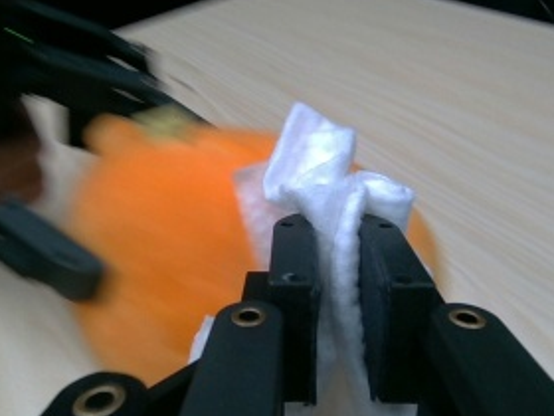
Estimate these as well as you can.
Operator: Tell me if the spot at pixel (x=551, y=149) is nearer to the camera than 100 mm. True or false?
Robot: false
Operator: What's the length of the vector from the crumpled white wipe near (x=315, y=161) to the spot at pixel (x=238, y=48), in millimetres?
Robot: 385
Operator: Is the crumpled white wipe near (x=315, y=161) nearer to the camera than the spot at pixel (x=323, y=10), or the other way round?
Robot: crumpled white wipe near (x=315, y=161)
Operator: What's nearer the camera in this picture, the spot at pixel (x=380, y=191) or the spot at pixel (x=238, y=48)?
Robot: spot at pixel (x=380, y=191)
Operator: Please report the distance between the lens and the spot at pixel (x=426, y=288). (Unit: millimetres)
Robot: 70
